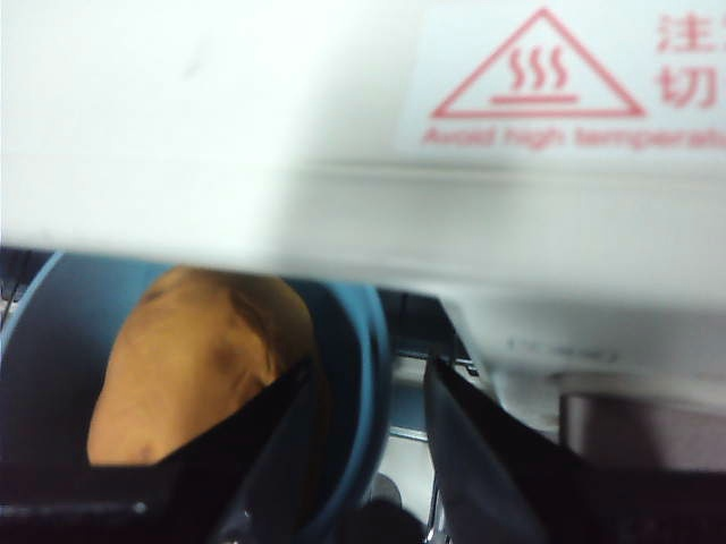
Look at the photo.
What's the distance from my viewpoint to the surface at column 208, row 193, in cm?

6.4 cm

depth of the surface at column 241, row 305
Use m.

0.142 m

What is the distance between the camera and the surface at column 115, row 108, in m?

0.072 m

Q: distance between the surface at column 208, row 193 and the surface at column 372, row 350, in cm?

9.2 cm

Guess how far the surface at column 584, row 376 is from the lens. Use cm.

9.0 cm

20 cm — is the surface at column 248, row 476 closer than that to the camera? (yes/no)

yes

